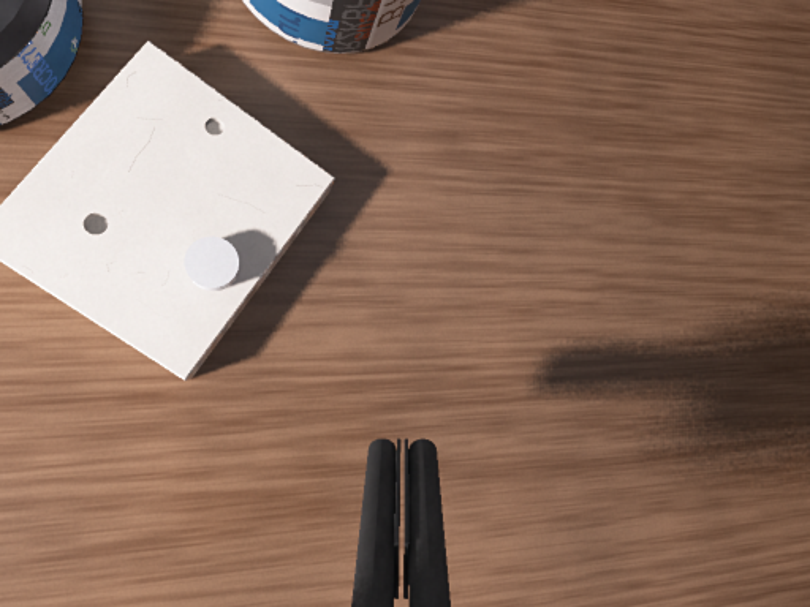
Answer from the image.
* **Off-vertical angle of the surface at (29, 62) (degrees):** 0 deg
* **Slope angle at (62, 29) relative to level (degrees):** 90 deg
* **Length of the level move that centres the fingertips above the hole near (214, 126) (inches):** 4.6 inches
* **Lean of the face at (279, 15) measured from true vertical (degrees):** 0 deg
